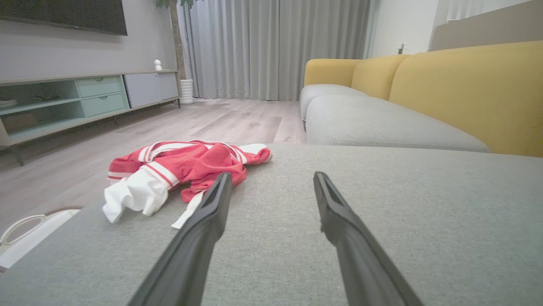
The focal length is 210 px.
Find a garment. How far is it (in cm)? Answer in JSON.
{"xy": [166, 164], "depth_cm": 28.9}
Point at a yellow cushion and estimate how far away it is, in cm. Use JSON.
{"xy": [474, 85], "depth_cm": 79.3}
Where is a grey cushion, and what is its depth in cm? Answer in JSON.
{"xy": [349, 120], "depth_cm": 82.3}
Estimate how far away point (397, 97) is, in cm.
145.8
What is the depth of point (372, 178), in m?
0.335
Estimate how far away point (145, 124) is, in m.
2.077
